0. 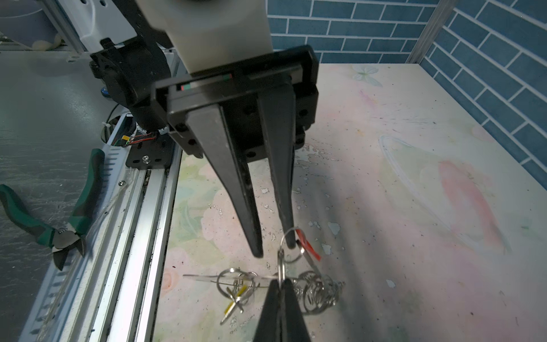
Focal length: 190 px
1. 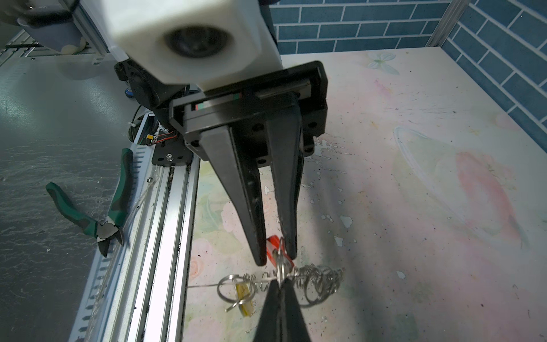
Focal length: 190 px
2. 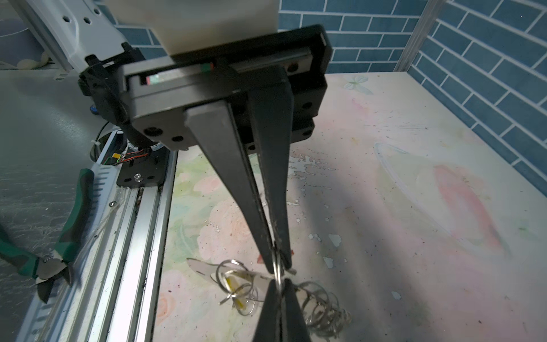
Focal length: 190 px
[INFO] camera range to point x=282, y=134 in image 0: 4.0 in
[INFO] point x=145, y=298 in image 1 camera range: 10.4 in
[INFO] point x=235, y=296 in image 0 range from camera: 9.7 in
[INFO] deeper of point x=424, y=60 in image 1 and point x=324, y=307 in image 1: Point x=424, y=60 in image 1
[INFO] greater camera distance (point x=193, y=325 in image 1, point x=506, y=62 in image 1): Point x=506, y=62 in image 1
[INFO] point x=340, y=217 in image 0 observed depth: 12.5 in
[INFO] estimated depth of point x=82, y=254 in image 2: 10.2 in
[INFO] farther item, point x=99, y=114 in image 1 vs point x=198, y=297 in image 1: Point x=99, y=114 in image 1
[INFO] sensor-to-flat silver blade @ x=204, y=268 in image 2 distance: 10.3 in
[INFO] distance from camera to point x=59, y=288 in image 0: 9.3 in
